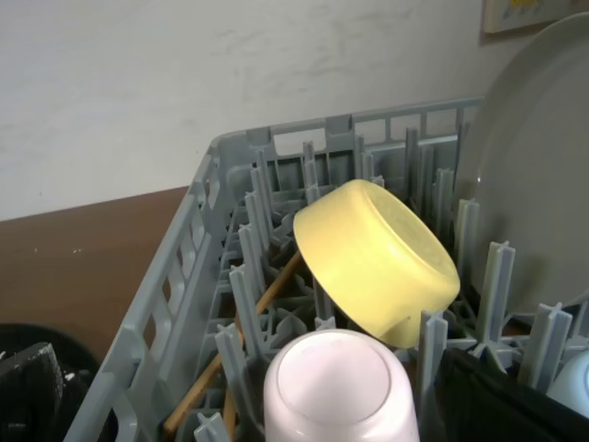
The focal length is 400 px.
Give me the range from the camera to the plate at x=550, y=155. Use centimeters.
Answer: Roughly 27.0 cm.
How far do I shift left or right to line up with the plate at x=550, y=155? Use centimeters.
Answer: That's 20.7 cm right.
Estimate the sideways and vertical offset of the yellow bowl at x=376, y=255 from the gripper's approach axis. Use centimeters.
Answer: Go 7.4 cm right and 4.3 cm down.
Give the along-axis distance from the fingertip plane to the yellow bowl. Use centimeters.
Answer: The yellow bowl: 12.9 cm.
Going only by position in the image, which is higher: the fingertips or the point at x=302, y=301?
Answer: In the image, the point at x=302, y=301 appears higher than the fingertips.
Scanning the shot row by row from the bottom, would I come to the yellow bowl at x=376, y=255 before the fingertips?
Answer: No.
